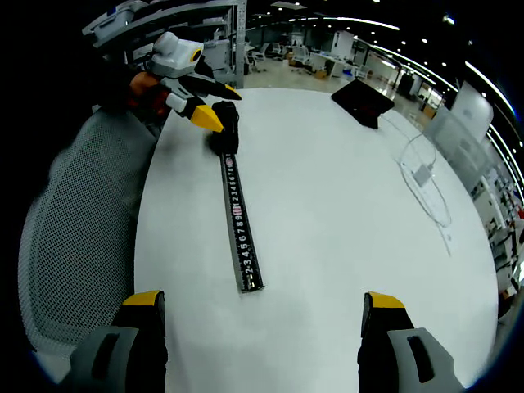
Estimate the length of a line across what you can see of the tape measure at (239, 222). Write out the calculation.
Real size ≈ 2.6 cm
Edge pixels: (227, 225), (248, 220)
Size in pixels = √((248 − 227)² + (225 − 220)²) = 22 px
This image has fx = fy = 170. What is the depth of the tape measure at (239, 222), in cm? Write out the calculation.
Distance = focal length × real size / size in pixels = 170 × 2.6 / 22 = 20.1 cm
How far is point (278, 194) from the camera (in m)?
0.24
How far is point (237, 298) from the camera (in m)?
0.17
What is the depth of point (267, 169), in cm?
26.9
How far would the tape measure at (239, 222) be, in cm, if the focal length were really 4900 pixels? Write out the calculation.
Distance = focal length × real size / size in pixels = 4900 × 2.6 / 22 = 579.1 cm
